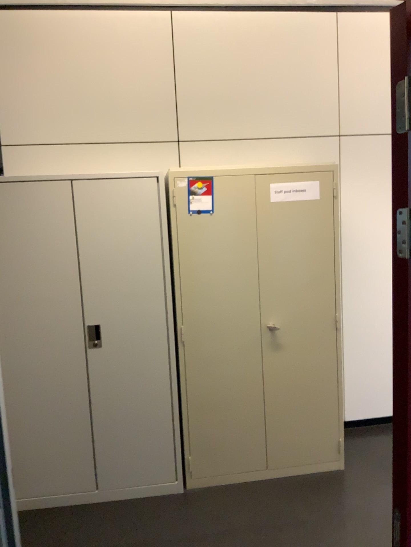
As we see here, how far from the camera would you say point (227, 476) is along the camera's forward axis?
2795 millimetres

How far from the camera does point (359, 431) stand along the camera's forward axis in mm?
3393

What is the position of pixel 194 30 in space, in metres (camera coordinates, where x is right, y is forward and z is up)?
(-0.06, 3.00, 1.56)

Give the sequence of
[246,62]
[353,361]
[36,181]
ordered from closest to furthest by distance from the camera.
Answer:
[36,181], [246,62], [353,361]

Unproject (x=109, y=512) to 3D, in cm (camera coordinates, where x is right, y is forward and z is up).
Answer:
(-54, 257, -138)

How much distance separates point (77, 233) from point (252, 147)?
1355mm

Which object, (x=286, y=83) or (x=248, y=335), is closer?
(x=248, y=335)

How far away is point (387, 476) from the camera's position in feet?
9.15

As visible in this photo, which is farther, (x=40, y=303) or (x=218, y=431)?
(x=218, y=431)

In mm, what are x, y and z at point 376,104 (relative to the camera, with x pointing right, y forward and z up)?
(1199, 3193, 1135)

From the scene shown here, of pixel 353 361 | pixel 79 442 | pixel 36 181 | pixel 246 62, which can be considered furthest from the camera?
pixel 353 361

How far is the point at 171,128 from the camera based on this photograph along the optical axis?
304 centimetres

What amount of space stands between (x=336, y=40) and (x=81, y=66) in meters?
1.72

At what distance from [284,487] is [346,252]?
1570 mm

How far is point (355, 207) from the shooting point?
3266mm

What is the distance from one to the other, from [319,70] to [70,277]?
216 cm

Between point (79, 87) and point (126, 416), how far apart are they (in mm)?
2061

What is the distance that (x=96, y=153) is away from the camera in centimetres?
298

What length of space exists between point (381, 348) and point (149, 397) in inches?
71.7

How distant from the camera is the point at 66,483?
2.64 metres

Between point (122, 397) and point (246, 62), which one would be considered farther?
point (246, 62)

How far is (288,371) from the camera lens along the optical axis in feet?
9.11

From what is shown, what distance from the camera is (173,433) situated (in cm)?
270
